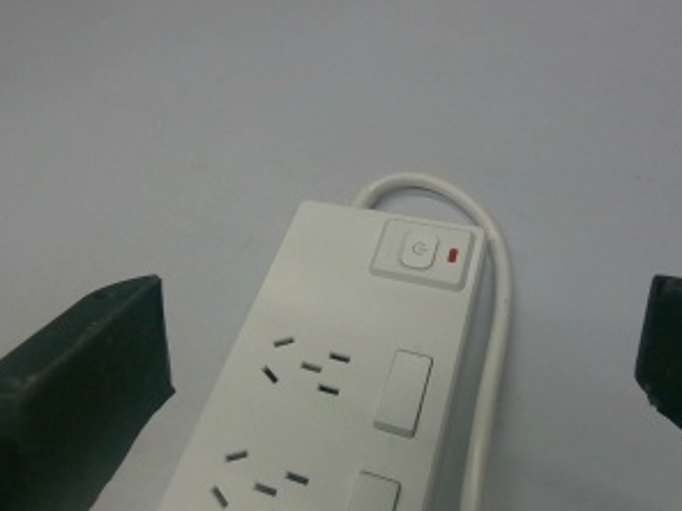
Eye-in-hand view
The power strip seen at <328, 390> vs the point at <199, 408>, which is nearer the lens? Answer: The power strip seen at <328, 390>
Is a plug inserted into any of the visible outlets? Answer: No, none is inserted.
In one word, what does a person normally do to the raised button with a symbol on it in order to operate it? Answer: Press
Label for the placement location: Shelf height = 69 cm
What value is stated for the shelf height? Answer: 69 cm
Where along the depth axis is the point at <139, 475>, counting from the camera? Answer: Approximately 20.0 centimeters
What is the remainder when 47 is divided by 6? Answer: The remainder is 5.
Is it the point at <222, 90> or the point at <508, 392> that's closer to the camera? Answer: The point at <508, 392>
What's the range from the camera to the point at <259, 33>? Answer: Approximately 36.5 centimeters
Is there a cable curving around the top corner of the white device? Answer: Yes, there is.
